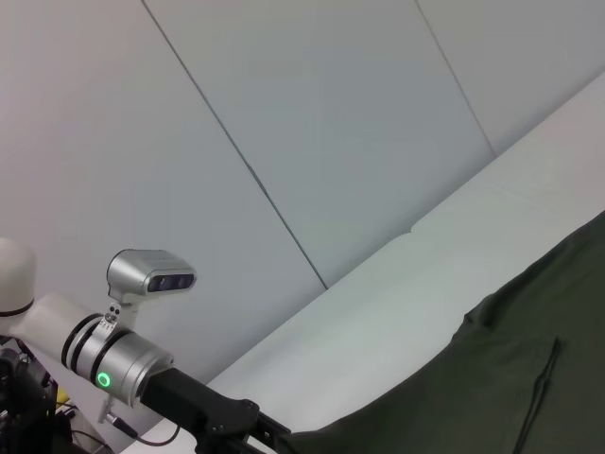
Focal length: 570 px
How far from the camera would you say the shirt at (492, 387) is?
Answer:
472 millimetres.
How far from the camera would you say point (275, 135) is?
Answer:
871 millimetres.
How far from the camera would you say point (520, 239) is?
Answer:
683 millimetres.
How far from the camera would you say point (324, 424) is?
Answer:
578 millimetres.
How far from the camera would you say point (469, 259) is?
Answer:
714 millimetres.
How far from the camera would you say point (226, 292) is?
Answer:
865 millimetres.
